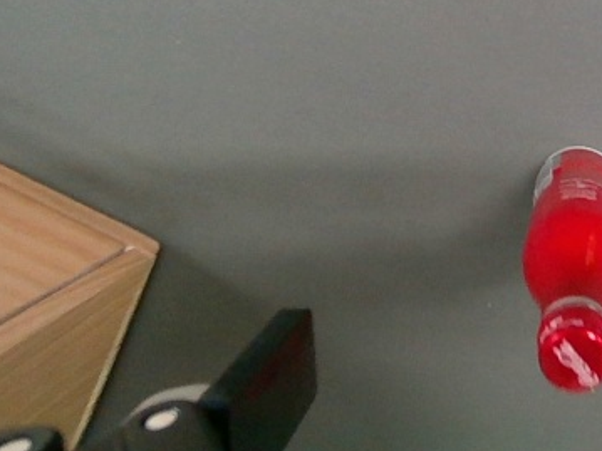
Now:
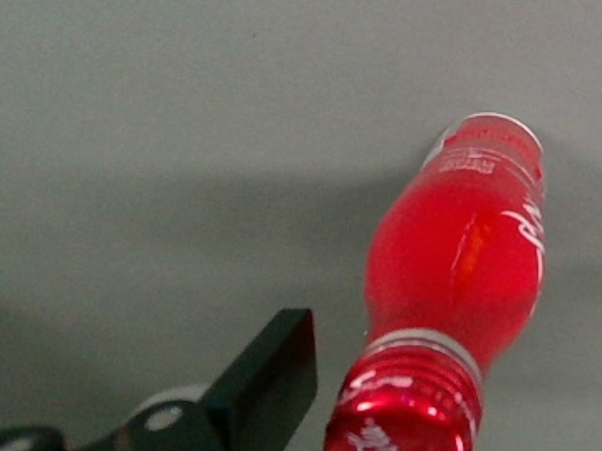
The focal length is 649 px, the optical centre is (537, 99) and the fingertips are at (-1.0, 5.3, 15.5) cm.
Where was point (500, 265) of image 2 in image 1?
out of view
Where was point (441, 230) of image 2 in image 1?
[574, 239]
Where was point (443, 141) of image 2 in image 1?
[551, 171]
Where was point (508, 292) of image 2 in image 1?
out of view
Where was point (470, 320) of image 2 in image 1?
[600, 290]
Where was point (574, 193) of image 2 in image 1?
out of view
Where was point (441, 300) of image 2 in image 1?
[583, 280]
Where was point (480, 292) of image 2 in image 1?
out of view
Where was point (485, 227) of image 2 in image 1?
[598, 235]
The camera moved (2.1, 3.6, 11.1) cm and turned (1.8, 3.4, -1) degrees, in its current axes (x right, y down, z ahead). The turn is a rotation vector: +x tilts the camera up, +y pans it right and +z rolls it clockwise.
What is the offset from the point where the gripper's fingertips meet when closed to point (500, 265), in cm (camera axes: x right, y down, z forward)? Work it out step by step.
Same point in image 1: out of view, so can't triangulate
Estimated depth ≈ 15.1 cm
Right of the camera = (x − centre x) × depth / focal length = (500 − 537) × 15.1 / 649 = -0.9 cm
Down from the camera = (y − centre y) × depth / focal length = (265 − 99) × 15.1 / 649 = 3.9 cm
From the fingertips = (right, down, depth) − fingertips = (-0.9, 3.9, 15.1) − (-1.0, 5.3, 15.5) = (0.1, -1.4, -0.4) cm
Between the fingers? maybe
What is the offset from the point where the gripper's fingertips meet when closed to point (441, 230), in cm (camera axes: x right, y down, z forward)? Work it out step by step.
Same point in image 1: (574, 239)
Lens distortion: small
Corrected for the turn = (574, 239) rotated by (-1.8, -3.4, 1) degrees = (533, 261)
Shift in x = 533 − 441 = 92 px
Pixels from centre = 533 − 537 = -4 px
Depth = (focal length × move right − pixels from centre × move ahead) / shift = (649 × 2.1 − (-4) × 11.1) / 92 = (1362.9 − (-44.4)) / 92 = 1407.3 / 92 = 15.3 cm
Right of the camera = (x − centre x) × depth / focal length = (441 − 537) × 15.3 / 649 = -2.3 cm
Down from the camera = (y − centre y) × depth / focal length = (230 − 99) × 15.3 / 649 = 3.1 cm
From the fingertips = (right, down, depth) − fingertips = (-2.3, 3.1, 15.3) − (-1.0, 5.3, 15.5) = (-1.3, -2.2, -0.2) cm
Between the fingers? no
